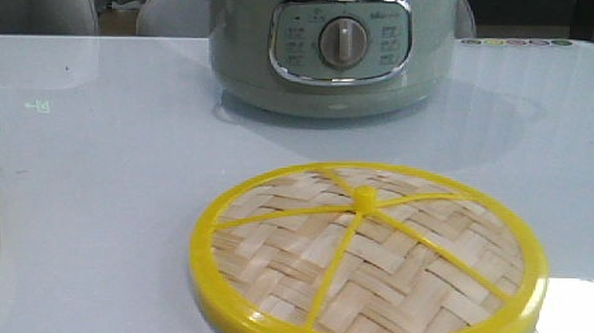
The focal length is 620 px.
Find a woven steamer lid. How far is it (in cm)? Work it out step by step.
Position in the image: (386, 267)
Endpoints: (197, 224), (536, 317)
Size in pixels = √((536 − 197)² + (317 − 224)²) = 352 px
Real size ≈ 21.0 cm
Distance = focal length × real size / size in pixels = 620 × 21.0 / 352 = 37.0 cm
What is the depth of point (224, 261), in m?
0.38
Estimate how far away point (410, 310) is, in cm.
33.3
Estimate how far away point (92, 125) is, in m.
0.60
